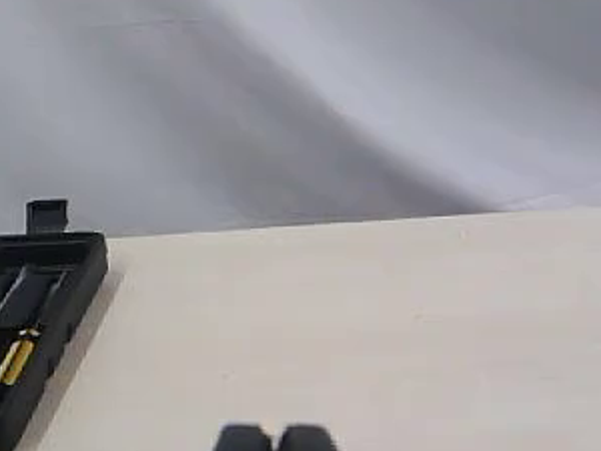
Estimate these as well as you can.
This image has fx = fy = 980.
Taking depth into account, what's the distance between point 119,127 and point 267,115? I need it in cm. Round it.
14 centimetres

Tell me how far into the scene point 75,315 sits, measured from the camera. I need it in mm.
586 millimetres

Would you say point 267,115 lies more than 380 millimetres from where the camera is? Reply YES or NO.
YES

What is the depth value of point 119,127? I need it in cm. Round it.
93 centimetres

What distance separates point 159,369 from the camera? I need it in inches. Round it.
21 inches

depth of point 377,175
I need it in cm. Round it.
90 centimetres

